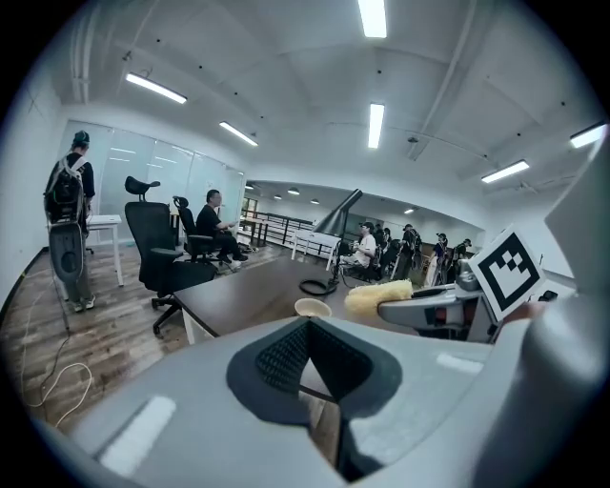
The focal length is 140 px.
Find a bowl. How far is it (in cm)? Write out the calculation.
Position in the image: (312, 308)
Endpoints: (294, 306), (329, 307)
Span in pixels = √((329 - 294)² + (307 - 306)²) = 35 px
Real span ≈ 11.3 cm
Distance = focal length · real span / span in pixels = 140 · 11.3 / 35 = 45.2 cm
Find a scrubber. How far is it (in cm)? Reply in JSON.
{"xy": [378, 297], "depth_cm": 18.0}
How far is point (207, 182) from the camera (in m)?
3.368
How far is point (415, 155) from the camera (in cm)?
264.3
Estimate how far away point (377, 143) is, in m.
2.193
